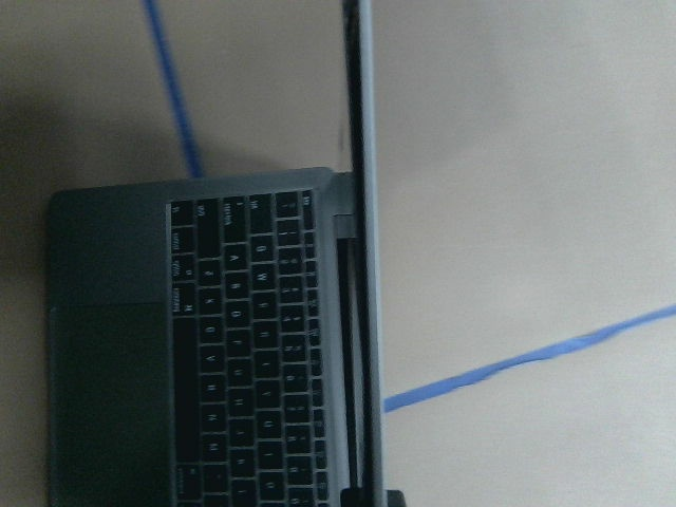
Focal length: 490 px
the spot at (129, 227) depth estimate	33 centimetres
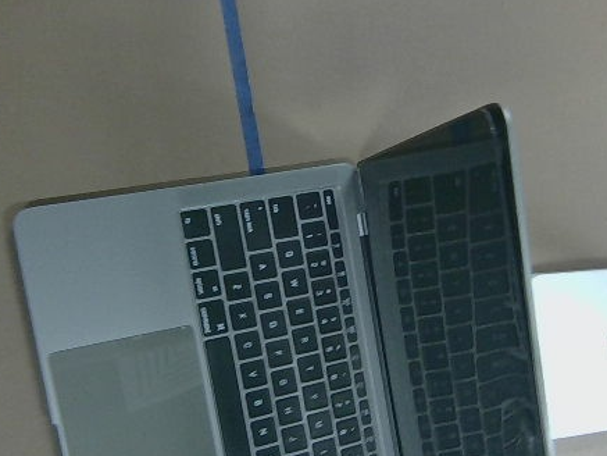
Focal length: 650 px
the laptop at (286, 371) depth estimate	42 centimetres
